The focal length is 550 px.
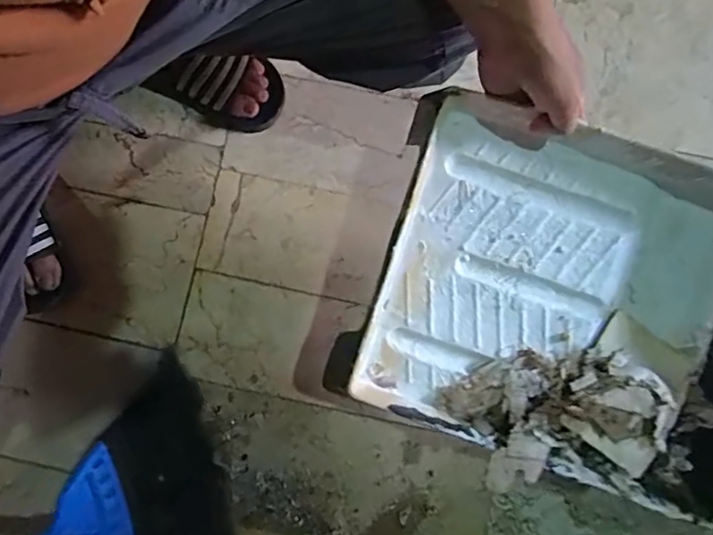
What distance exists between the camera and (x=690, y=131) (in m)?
0.74

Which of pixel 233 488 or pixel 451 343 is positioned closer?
pixel 451 343

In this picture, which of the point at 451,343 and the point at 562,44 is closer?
the point at 562,44

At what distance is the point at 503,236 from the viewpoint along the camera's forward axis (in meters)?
0.52

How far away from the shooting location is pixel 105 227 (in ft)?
2.18

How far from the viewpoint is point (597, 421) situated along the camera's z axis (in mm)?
505

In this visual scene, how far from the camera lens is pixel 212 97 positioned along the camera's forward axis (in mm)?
679

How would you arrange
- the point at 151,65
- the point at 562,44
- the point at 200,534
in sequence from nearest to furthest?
the point at 151,65, the point at 562,44, the point at 200,534

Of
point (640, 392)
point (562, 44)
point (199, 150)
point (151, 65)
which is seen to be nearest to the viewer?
point (151, 65)

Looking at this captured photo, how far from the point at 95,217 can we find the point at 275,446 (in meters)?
0.36

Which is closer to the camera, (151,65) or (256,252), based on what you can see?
(151,65)

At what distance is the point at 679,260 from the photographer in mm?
561

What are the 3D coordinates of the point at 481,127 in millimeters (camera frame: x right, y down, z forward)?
(117, -133, 524)

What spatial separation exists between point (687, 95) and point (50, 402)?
91.1cm

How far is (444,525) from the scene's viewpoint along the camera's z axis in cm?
66.8

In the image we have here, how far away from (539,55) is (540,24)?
22 millimetres

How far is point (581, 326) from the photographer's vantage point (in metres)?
0.54

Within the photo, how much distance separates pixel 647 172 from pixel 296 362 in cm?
42.4

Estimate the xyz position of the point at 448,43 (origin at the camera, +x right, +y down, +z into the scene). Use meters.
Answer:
(0.080, -0.199, 0.485)

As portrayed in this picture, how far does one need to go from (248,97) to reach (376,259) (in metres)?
0.26

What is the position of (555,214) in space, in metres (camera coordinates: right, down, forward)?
(0.184, -0.051, 0.529)

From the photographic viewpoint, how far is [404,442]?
2.206 feet

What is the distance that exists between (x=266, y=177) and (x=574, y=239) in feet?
1.24
